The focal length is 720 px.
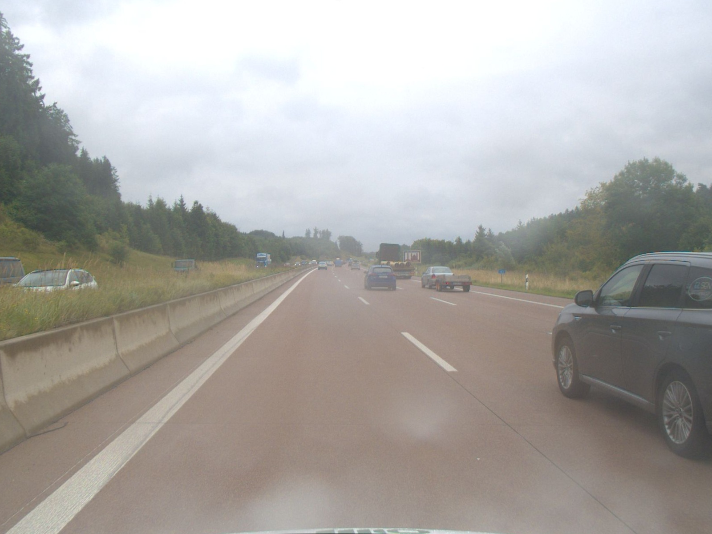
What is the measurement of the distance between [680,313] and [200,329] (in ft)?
36.3

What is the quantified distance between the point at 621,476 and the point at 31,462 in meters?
4.51

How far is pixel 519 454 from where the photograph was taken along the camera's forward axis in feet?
19.6

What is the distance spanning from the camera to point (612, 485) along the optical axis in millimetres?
5164

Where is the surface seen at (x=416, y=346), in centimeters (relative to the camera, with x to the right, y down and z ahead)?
(116, 146, 1388)

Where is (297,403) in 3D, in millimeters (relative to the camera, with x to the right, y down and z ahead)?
(-654, 1463, 8048)

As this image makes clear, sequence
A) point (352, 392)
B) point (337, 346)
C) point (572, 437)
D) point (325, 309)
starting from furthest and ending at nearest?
1. point (325, 309)
2. point (337, 346)
3. point (352, 392)
4. point (572, 437)

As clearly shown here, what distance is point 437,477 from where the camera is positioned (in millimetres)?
5358

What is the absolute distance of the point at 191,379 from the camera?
381 inches

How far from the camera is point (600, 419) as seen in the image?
7.44 metres

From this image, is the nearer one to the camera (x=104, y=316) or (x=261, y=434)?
(x=261, y=434)

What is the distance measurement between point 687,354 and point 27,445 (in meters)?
5.57

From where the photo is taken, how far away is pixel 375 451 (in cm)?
603

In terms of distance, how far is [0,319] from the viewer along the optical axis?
722cm

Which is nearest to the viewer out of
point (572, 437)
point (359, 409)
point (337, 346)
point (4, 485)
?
point (4, 485)

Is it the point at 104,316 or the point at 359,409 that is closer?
the point at 359,409

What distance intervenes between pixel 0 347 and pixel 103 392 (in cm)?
214

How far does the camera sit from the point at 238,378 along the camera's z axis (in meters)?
9.79

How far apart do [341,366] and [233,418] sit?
13.4 ft

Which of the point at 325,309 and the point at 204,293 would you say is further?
the point at 325,309

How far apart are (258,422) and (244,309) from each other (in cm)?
1765

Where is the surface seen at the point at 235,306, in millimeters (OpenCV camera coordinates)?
(-3803, 1187, 22489)

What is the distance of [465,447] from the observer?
6175 millimetres
